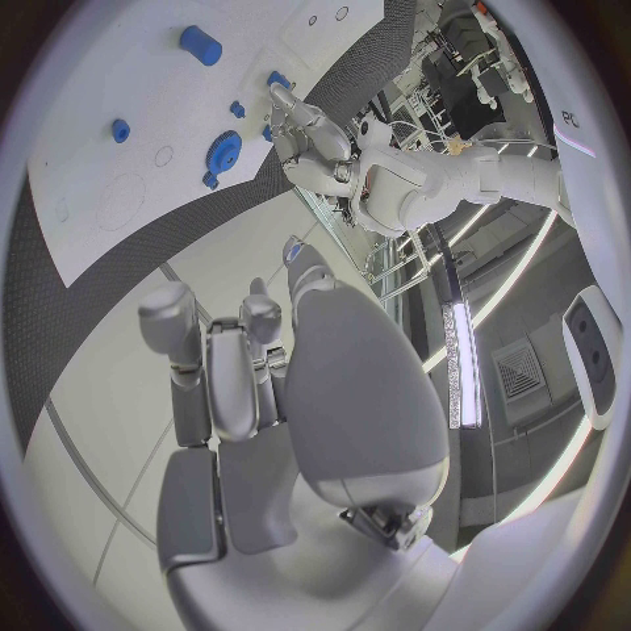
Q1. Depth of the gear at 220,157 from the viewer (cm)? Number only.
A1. 20.1

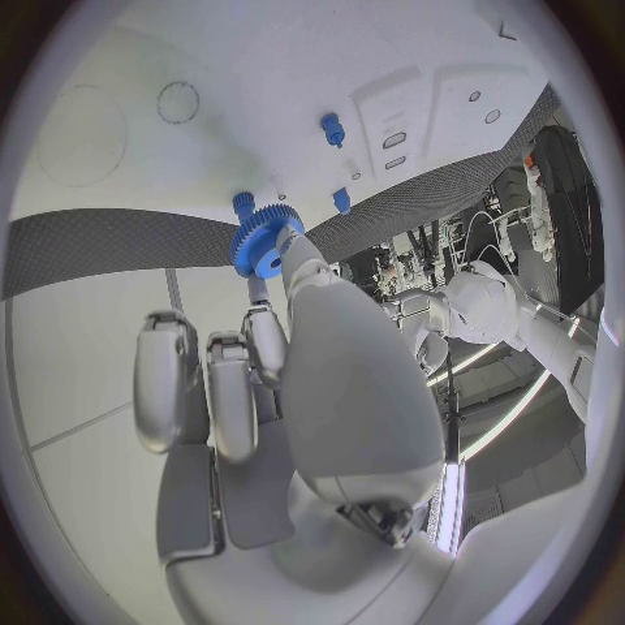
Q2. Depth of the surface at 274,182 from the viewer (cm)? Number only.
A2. 15.8

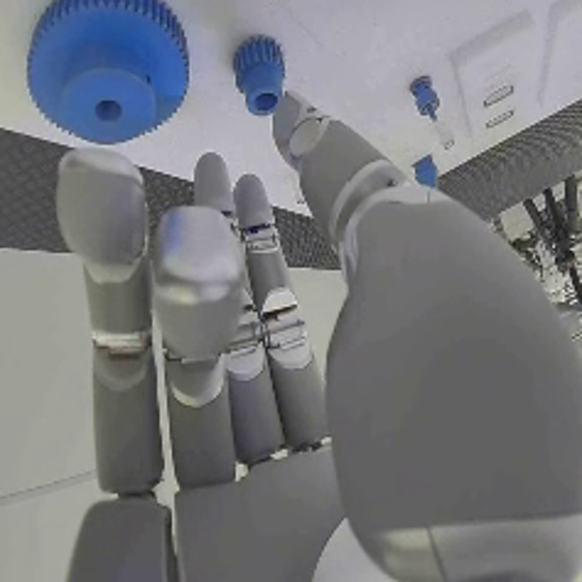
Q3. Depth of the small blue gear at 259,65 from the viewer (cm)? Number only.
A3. 12.0

